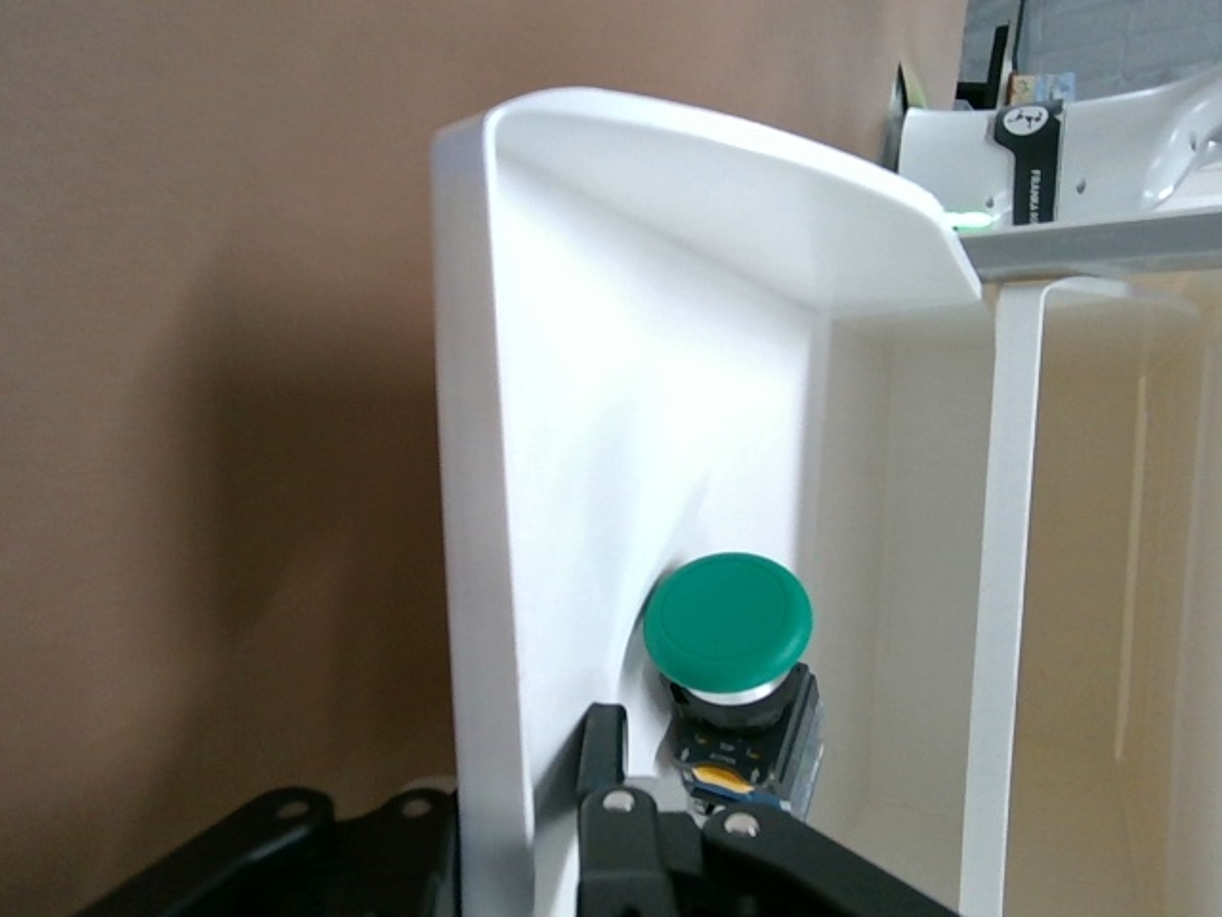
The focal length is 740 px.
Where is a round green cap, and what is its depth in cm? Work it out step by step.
Location: (732, 616)
Edges: (644, 622), (812, 622)
Size in pixels = 812 - 644 = 168 px
Physical size ~ 3.8 cm
Distance = focal length * physical size / size in pixels = 740 * 3.8 / 168 = 16.7 cm
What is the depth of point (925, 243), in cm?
18.6
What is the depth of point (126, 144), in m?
0.149
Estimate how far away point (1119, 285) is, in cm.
22.6
